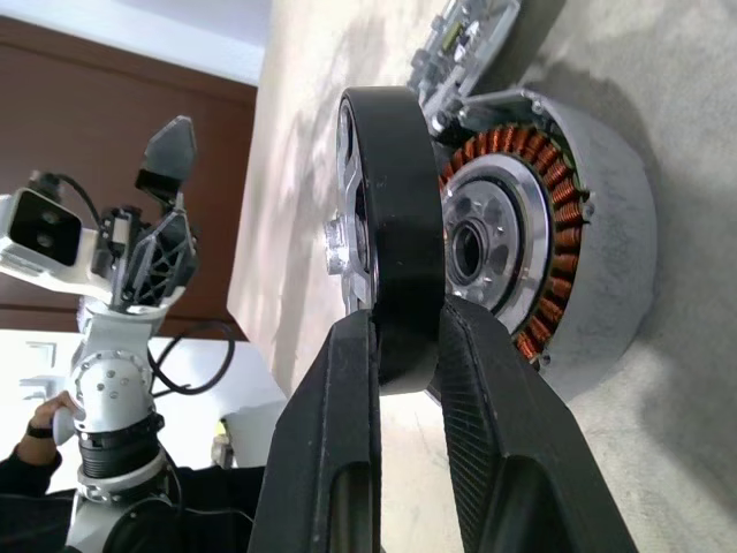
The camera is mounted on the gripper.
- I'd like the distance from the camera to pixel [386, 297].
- 9.0 cm.
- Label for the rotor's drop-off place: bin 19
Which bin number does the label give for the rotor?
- The label gives bin 19 for the rotor.
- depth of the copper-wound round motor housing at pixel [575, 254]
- 10.7 cm.
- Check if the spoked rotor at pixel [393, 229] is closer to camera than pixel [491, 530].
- No.
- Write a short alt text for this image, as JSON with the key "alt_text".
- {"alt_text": "A black gripper holds a black-rimmed rotor beside an opened motor with copper windings, with a second robot arm in the background."}
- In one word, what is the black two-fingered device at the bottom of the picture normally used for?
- Gripping
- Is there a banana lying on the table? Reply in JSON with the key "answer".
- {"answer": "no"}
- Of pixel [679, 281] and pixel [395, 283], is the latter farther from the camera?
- No.
